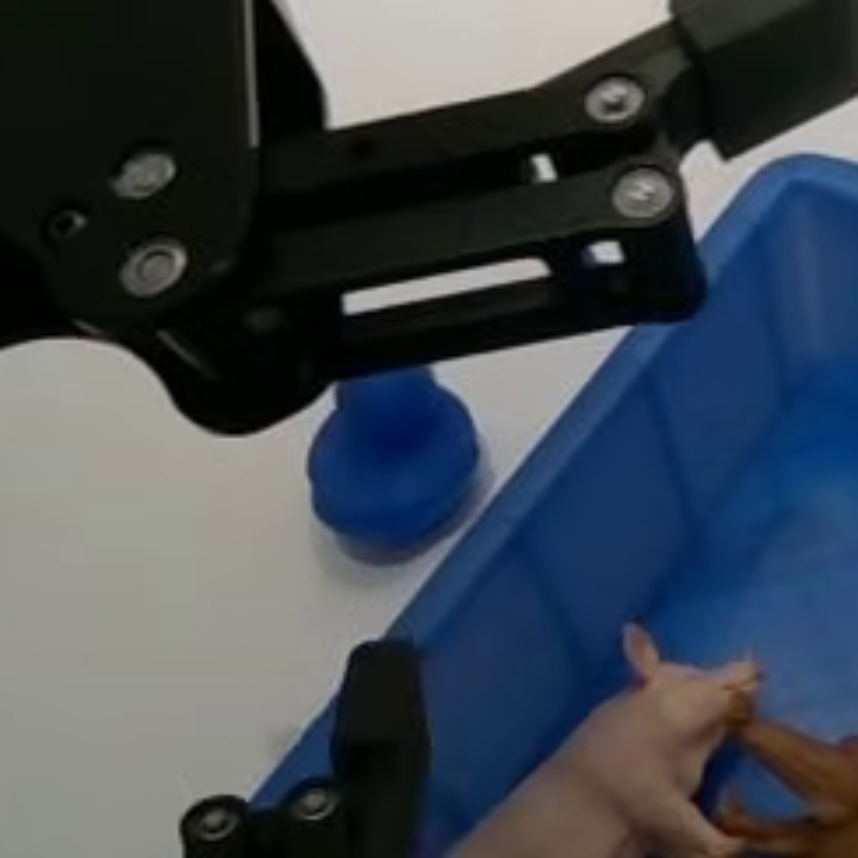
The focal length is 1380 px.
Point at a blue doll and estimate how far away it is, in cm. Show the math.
Pixel: (397, 464)
Endpoints: (310, 481), (480, 456)
Size in the image = √((480 - 310)² + (481 - 456)²) = 172 px
Physical size ≈ 4.5 cm
Distance from the camera = focal length × physical size / size in the image = 1380 × 4.5 / 172 = 36.1 cm
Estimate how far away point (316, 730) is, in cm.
26.3
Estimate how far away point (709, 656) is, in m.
0.330
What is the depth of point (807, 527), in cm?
34.8
